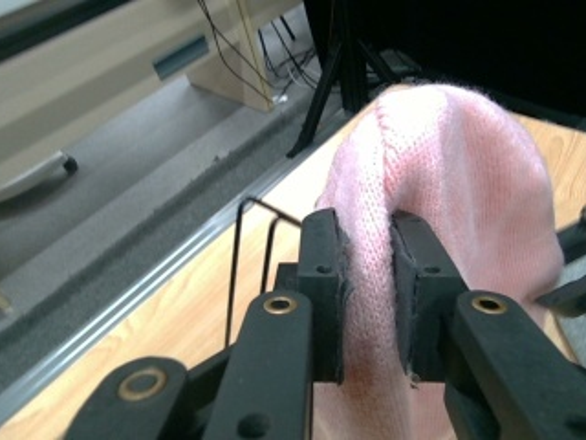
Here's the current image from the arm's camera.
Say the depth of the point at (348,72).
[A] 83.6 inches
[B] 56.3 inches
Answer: [B] 56.3 inches
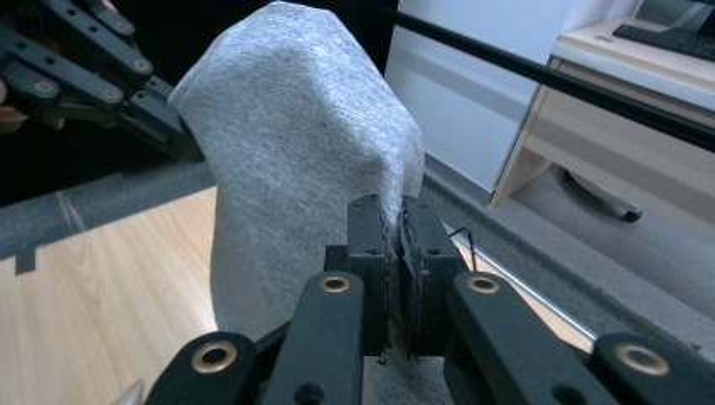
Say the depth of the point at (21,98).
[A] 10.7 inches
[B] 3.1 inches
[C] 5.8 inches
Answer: [C] 5.8 inches
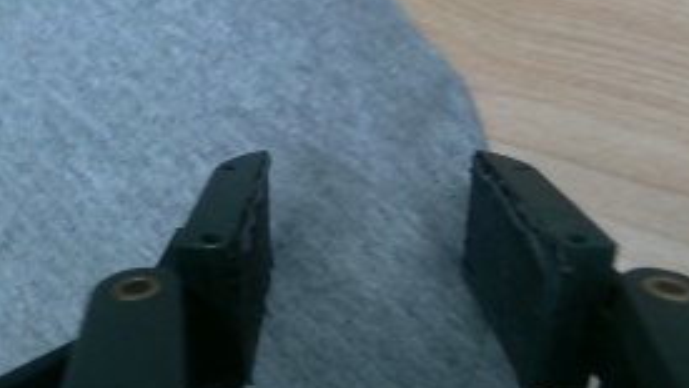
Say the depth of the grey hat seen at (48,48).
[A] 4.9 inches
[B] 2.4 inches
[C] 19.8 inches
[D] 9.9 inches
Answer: [A] 4.9 inches
